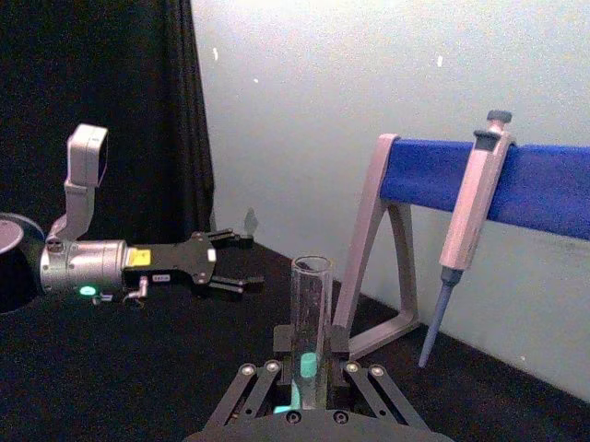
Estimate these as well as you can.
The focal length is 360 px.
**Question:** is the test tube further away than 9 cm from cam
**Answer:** Yes

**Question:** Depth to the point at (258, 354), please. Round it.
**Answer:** 45 cm

